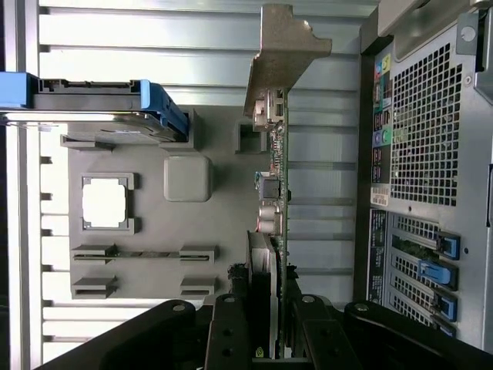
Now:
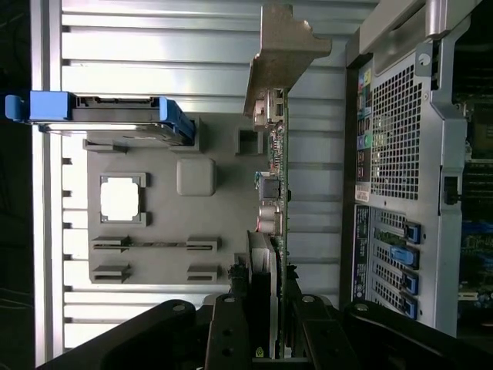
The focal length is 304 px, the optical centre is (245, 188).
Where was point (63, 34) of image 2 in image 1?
[41, 16]
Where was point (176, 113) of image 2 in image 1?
[162, 101]
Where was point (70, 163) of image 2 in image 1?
[50, 162]
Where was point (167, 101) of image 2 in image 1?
[150, 84]
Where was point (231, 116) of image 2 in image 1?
[231, 109]
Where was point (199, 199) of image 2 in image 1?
[195, 203]
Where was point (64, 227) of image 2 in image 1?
[43, 234]
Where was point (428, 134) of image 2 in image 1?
[472, 126]
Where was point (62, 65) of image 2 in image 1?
[39, 51]
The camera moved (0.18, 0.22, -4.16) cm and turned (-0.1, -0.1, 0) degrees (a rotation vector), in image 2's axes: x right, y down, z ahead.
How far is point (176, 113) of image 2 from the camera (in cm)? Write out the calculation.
In image 1: (162, 101)
Lens distortion: small
With the camera's turn undone = (162, 101) rotated by (0.1, 0.1, 0) degrees = (163, 100)
Parallax in x = 163 − 176 = -13 px
Pixels from centre = 163 − 245 = -82 px
Depth = (focal length × move right − pixels from centre × move ahead) / parallax = (304 × 0.18 − (-82) × (-4.16)) / (-13) = (54.72 − 341.12) / (-13) = -286.4 / (-13) = 22.0 cm
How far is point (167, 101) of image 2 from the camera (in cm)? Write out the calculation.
In image 1: (150, 84)
Lens distortion: small
With the camera's turn undone = (150, 84) rotated by (0.1, 0.1, 0) degrees = (151, 83)
Parallax in y = 83 − 101 = -18 px
Pixels from centre = 83 − 188 = -105 px
Depth = (focal length × move down − pixels from centre × move ahead) / parallax = (304 × 0.22 − (-105) × (-4.16)) / (-18) = (66.88 − 436.8) / (-18) = -369.92 / (-18) = 20.6 cm
